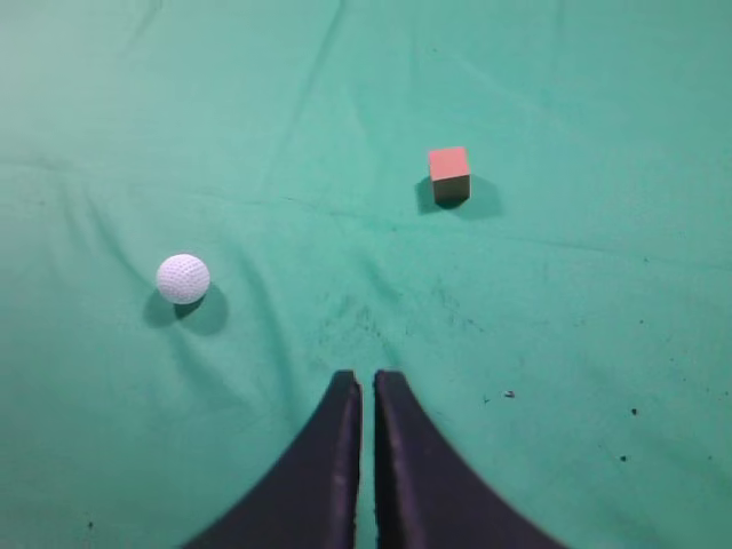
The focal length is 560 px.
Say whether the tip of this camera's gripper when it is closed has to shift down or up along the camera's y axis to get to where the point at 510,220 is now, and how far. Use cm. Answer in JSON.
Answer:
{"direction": "up", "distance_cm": 5.3}

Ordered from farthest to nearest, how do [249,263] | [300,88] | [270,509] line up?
1. [300,88]
2. [249,263]
3. [270,509]

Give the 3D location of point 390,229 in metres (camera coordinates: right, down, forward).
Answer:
(0.019, -0.021, 0.477)

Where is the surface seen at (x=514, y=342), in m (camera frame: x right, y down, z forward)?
(0.105, 0.064, 0.404)

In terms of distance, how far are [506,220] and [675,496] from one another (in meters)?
0.22

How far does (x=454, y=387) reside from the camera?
394mm

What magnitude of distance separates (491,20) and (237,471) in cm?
50.0

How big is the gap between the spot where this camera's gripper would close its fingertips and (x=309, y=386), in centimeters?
30.2

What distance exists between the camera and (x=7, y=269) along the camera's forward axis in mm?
528

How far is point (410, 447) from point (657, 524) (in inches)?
12.65

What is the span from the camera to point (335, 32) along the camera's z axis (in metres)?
0.64

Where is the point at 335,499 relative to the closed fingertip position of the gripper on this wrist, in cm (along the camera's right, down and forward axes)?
(-0.3, 0.5, -5.0)

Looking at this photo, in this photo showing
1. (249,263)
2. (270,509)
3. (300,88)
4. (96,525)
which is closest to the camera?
(270,509)

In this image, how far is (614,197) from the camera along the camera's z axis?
0.46 m

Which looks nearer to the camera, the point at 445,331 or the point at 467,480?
the point at 467,480

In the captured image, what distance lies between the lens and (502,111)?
526 millimetres

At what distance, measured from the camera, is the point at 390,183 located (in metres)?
0.50

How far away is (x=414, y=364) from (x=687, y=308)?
195 mm

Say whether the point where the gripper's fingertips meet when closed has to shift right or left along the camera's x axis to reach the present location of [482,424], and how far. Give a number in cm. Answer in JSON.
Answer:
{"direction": "right", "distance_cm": 7.7}

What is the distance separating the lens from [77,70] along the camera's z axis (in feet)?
2.25

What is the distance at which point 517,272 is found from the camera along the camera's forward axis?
433mm

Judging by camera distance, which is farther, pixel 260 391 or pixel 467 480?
pixel 260 391

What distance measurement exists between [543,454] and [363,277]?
0.608 ft

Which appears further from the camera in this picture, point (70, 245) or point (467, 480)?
point (70, 245)

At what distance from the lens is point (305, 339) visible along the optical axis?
434mm

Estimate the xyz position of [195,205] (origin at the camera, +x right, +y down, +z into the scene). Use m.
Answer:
(-0.164, -0.046, 0.532)

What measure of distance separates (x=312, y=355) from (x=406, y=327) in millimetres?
74
